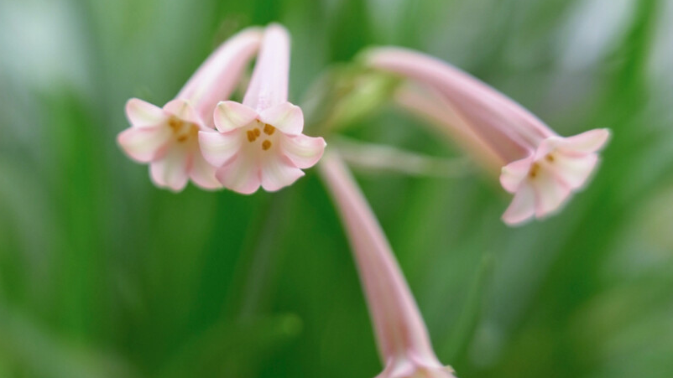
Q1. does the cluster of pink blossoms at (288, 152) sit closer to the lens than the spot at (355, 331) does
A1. yes

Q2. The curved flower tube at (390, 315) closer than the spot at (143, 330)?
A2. yes

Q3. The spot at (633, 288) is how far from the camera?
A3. The depth is 15.3 inches.

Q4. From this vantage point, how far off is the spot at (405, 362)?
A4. Looks like 10.7 inches.

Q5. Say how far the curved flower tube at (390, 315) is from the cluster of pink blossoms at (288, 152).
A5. Roughly 1.5 inches in a straight line.

